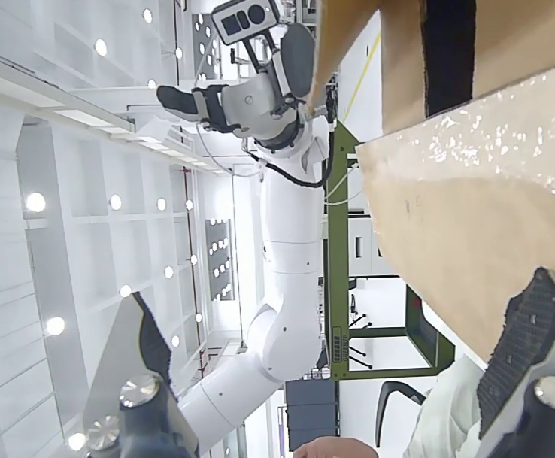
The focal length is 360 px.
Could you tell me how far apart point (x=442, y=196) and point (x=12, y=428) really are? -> About 18.0 feet, straight-line.
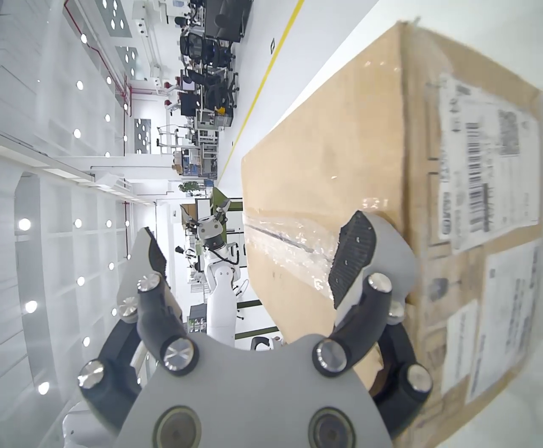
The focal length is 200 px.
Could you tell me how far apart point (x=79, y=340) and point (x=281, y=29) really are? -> About 21.6 feet, straight-line.
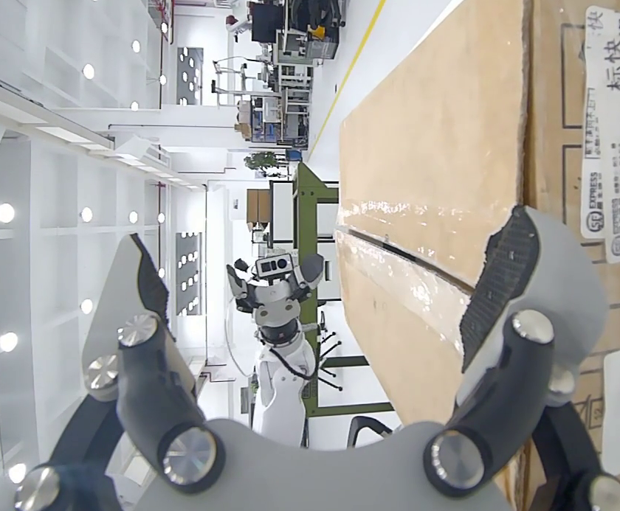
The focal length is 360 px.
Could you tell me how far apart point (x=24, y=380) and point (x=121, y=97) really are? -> About 14.0 feet, straight-line.
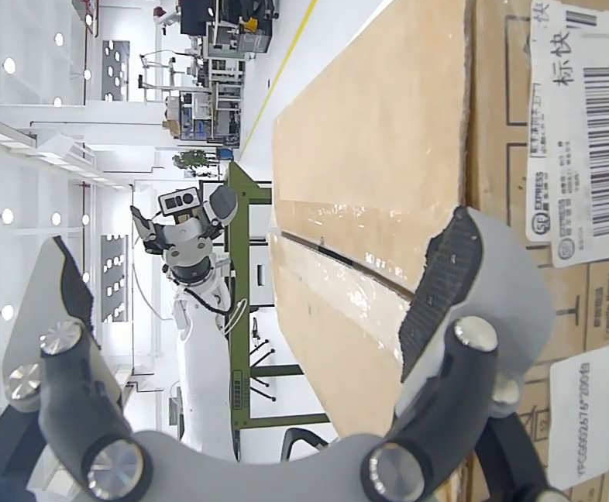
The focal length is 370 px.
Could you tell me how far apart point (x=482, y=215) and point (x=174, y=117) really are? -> About 19.0 feet, straight-line.
